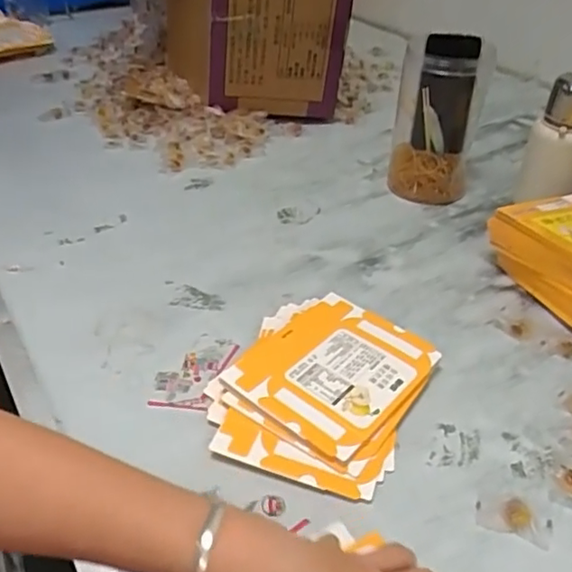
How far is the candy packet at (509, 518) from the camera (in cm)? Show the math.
Edge pixels: (476, 502), (552, 530)
Physical span ≈ 6.2 cm
Span in the image = √((552 − 476)² + (530 − 502)²) = 81 px
Focal length ≈ 600 px
Distance from the camera = focal length × physical span ÷ span in the image = 600 × 6.2 ÷ 81 = 45.9 cm
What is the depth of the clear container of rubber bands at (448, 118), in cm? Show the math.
Edge pixels: (455, 34), (421, 203)
Physical span ≈ 23.7 cm
Span in the image = √((455 − 421)² + (203 − 34)²) = 172 px
Distance from the camera = focal length × physical span ÷ span in the image = 600 × 23.7 ÷ 172 = 82.7 cm
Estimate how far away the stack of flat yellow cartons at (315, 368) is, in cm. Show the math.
Edge pixels: (205, 386), (394, 467)
Physical span ≈ 19.0 cm
Span in the image = √((394 − 205)² + (467 − 386)²) = 206 px
Distance from the camera = focal length × physical span ÷ span in the image = 600 × 19.0 ÷ 206 = 55.3 cm
